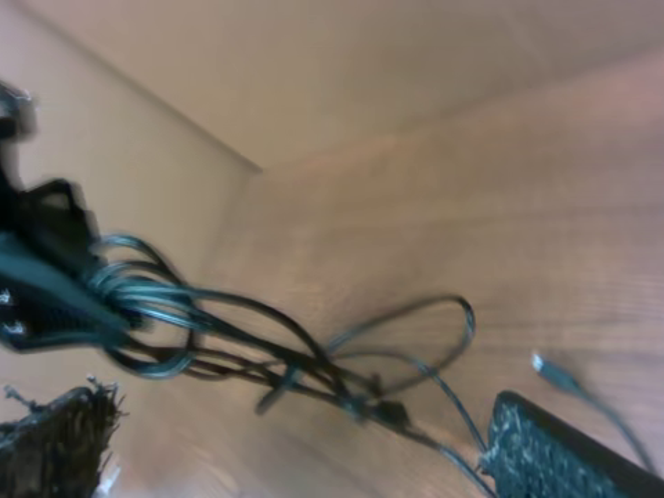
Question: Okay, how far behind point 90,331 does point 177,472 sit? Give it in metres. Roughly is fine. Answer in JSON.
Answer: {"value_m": 0.49}

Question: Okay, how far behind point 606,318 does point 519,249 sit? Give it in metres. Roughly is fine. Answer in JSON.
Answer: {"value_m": 0.08}

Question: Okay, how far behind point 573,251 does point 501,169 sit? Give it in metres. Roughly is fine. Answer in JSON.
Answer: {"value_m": 0.09}

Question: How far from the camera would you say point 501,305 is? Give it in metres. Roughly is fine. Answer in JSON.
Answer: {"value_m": 0.39}

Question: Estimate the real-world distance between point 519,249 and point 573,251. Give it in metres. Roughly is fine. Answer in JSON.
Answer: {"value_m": 0.05}

